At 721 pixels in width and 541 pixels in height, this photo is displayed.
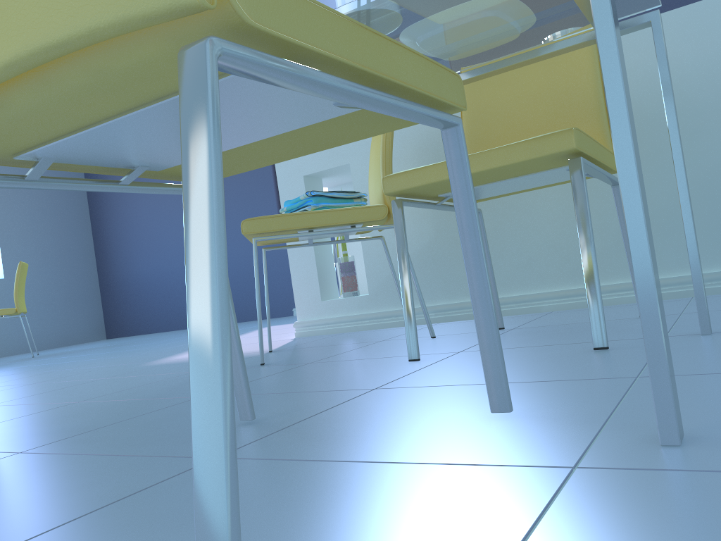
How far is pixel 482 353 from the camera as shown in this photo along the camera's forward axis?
0.69 m

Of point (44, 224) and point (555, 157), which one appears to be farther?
point (44, 224)

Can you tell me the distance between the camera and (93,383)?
70.6 inches

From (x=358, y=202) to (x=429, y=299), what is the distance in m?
0.55

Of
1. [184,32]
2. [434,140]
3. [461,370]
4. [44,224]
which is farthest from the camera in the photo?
[44,224]

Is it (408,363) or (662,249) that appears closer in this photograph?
(408,363)

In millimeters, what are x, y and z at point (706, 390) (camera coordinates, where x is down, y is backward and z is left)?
(129, -670, -371)

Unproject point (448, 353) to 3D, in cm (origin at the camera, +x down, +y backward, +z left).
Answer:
(17, -130, -18)

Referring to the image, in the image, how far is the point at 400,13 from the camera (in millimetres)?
977

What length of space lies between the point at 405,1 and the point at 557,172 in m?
0.49

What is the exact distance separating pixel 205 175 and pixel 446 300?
6.10ft

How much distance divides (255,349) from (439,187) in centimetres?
117

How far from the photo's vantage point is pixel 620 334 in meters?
1.20

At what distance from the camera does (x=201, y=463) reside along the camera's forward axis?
307mm

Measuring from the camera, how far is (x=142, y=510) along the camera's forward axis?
541 millimetres

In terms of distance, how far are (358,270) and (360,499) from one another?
2.25 metres

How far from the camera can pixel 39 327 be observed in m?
5.95

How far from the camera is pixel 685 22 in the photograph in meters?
1.73

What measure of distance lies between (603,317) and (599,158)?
1.10 feet

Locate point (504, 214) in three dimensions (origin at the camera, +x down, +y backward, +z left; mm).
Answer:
(-181, -2021, -466)

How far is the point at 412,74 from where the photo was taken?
0.57m

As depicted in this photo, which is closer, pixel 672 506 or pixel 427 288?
pixel 672 506

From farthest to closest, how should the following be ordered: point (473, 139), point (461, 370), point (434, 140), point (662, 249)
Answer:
1. point (434, 140)
2. point (662, 249)
3. point (473, 139)
4. point (461, 370)
